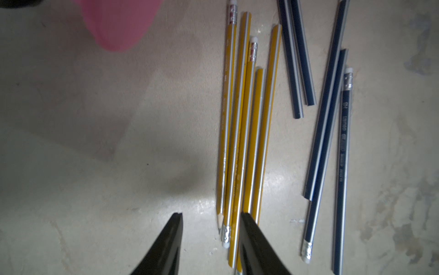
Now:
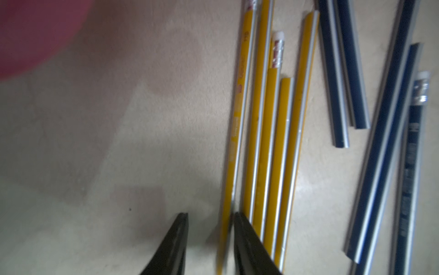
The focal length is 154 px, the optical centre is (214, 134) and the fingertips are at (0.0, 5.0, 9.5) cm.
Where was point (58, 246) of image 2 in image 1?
[89, 193]
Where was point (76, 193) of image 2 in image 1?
[106, 151]
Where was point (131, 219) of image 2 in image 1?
[148, 172]
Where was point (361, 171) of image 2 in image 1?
[313, 136]
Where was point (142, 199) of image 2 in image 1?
[156, 156]
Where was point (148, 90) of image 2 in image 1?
[163, 74]
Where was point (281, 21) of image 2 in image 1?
[256, 30]
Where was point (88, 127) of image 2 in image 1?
[117, 101]
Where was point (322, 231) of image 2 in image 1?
[287, 180]
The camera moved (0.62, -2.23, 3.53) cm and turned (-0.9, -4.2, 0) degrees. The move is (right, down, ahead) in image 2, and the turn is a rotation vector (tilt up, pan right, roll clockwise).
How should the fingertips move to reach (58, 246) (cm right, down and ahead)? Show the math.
Same point in image 1: (89, 193)
Lens distortion: small
Without the rotation = (89, 193) rotated by (0.9, 4.2, 0) degrees = (107, 187)
Shift in y = 187 - 246 = -59 px
Pixels from centre = 187 - 134 = 53 px
Depth = (focal length * move down - pixels from centre * move ahead) / shift = (154 * (-2.23) - 53 * 3.53) / (-59) = (-343.42 - 187.09) / (-59) = -530.51 / (-59) = 9.0 cm
Right of the camera ~ -9.1 cm
Down from the camera ~ 6.2 cm
From the fingertips = (right, down, depth) - fingertips = (-9.1, 6.2, 9.0) - (0.0, 5.0, 9.5) = (-9.1, 1.2, -0.5) cm
Would the fingertips close on that exact spot? no
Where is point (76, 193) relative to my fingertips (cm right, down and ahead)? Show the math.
Same point in image 1: (106, 151)
Lens distortion: small
Without the rotation = (106, 151) rotated by (0.9, 4.2, 0) degrees = (122, 148)
Shift in x = 122 - 76 = 46 px
Pixels from centre = 122 - 214 = -92 px
Depth = (focal length * move right - pixels from centre * move ahead) / shift = (154 * 0.62 - (-92) * 3.53) / 46 = (95.48 - (-324.76)) / 46 = 420.24 / 46 = 9.1 cm
Right of the camera ~ -8.2 cm
Down from the camera ~ 3.3 cm
From the fingertips = (right, down, depth) - fingertips = (-8.2, 3.3, 9.1) - (0.0, 5.0, 9.5) = (-8.2, -1.7, -0.4) cm
Would the fingertips close on that exact spot? no
